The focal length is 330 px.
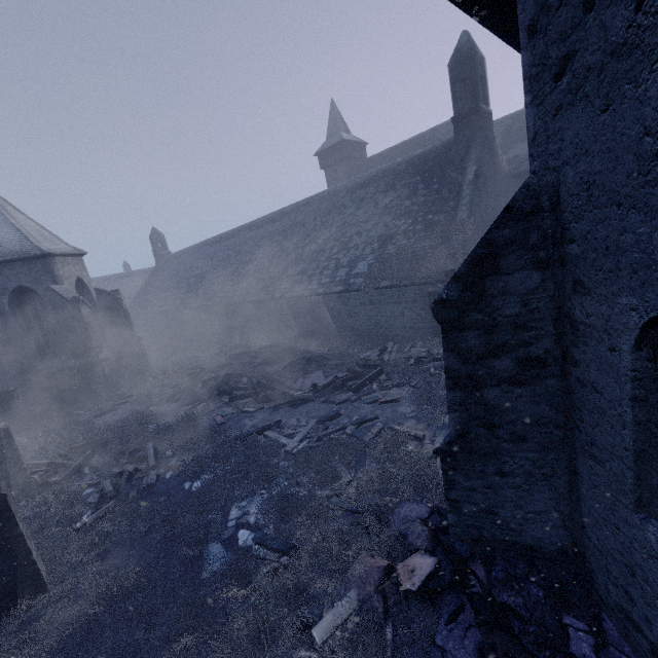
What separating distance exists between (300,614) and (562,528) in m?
3.49

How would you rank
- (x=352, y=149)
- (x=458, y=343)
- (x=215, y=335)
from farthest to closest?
(x=352, y=149) → (x=215, y=335) → (x=458, y=343)

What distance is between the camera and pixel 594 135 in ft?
7.97

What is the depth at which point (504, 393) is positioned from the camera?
11.9ft

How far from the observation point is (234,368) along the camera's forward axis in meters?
15.2

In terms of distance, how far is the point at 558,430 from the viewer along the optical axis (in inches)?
138

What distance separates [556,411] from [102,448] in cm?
1332

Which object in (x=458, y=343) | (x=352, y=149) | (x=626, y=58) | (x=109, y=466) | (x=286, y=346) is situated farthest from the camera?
(x=352, y=149)

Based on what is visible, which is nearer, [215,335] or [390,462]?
[390,462]

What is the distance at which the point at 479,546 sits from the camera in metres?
4.33

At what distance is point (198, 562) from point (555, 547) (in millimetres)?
5725

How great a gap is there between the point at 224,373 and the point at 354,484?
9.71 m

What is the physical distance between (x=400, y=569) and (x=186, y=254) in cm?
4068

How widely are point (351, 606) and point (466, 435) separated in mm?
2877

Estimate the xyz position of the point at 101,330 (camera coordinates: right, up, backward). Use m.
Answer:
(-12.61, -0.09, -18.22)

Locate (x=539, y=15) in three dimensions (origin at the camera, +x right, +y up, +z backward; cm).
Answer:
(176, 262, -275)

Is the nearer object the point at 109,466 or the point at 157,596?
the point at 157,596

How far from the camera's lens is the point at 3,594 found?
5324mm

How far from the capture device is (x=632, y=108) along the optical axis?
2092 millimetres

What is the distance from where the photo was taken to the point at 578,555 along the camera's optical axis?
391 cm

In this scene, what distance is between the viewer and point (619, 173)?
7.50ft

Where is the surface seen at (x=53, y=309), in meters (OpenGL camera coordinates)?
(-13.02, 0.90, -15.57)

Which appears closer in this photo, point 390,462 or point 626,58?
point 626,58
